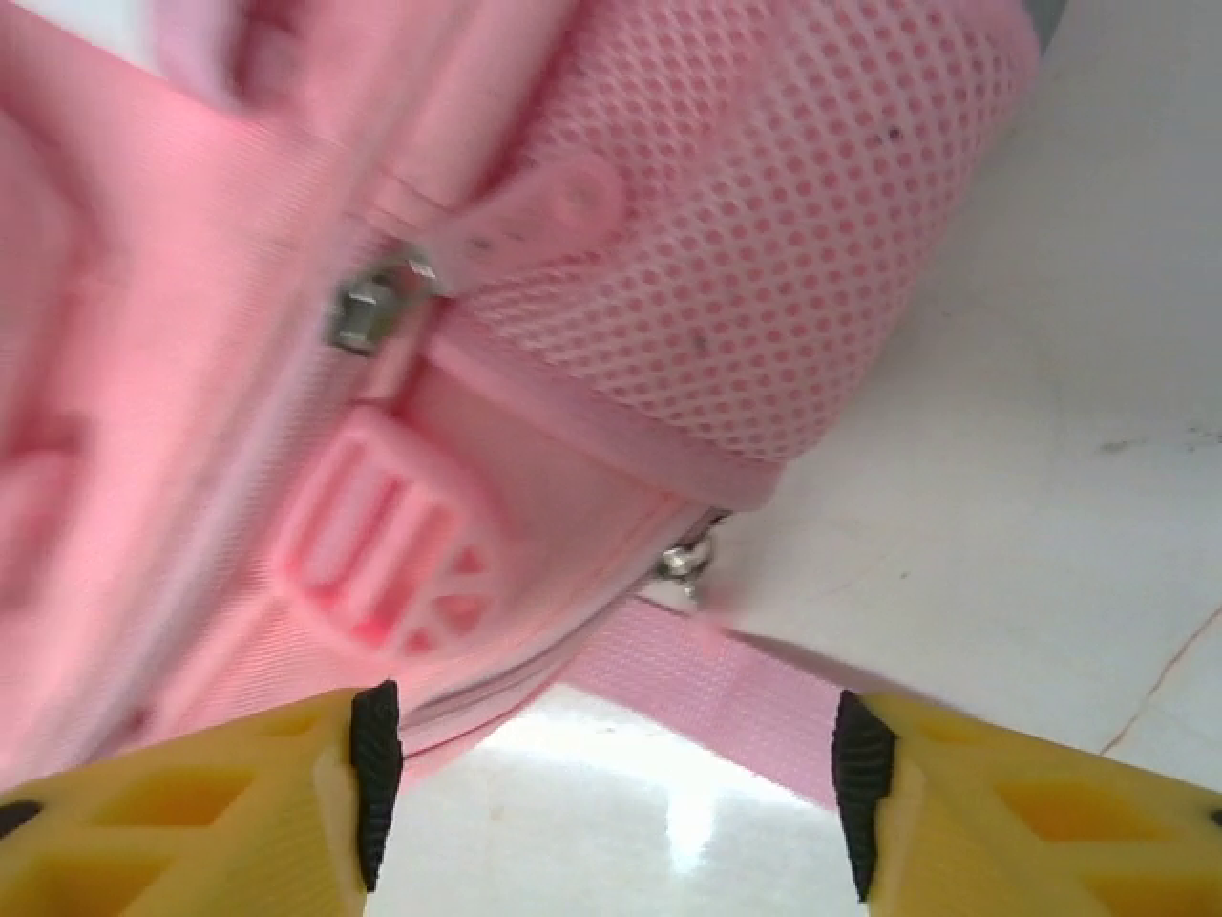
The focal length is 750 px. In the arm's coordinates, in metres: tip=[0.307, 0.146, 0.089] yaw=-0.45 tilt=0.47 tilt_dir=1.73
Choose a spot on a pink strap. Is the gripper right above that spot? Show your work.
Pink strap: at (726, 698)
Spot straight below the gripper: (711, 581)
Error right in the image ≈ 0.004 m
Error up in the image ≈ -0.027 m
Image right, in the arm's axes = (cos(yaw), sin(yaw)) = (cos(-0.45), sin(-0.45)) = (0.900, -0.435)
Image up, in the arm's axes = (-sin(yaw), cos(yaw)) = (0.435, 0.900)
Move = error right * image right + error up * image up = 0.004 * (0.900, -0.435) + (-0.027) * (0.435, 0.900) = (-0.008, -0.026) m
Target = tip + move = (0.307, 0.146) + (-0.008, -0.026) = (0.299, 0.120) m
Distance to move = sqrt((-0.008)^2 + (-0.026)^2) = 0.027 m
Lined up (within 0.02 m)? 0.027 >= 0.02, so no
